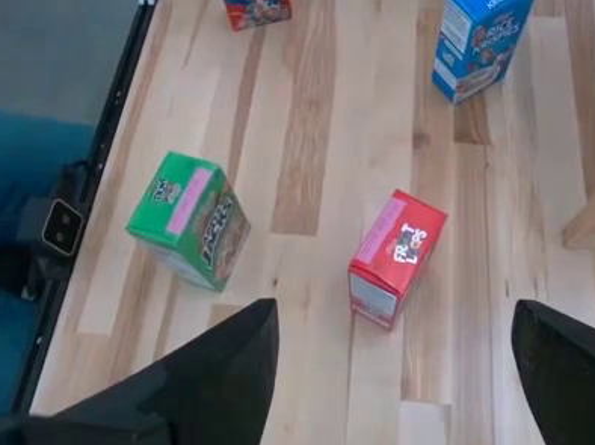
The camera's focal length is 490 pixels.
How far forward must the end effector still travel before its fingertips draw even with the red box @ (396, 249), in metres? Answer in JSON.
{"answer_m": 0.220}
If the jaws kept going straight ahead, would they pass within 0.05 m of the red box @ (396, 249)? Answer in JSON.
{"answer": false}
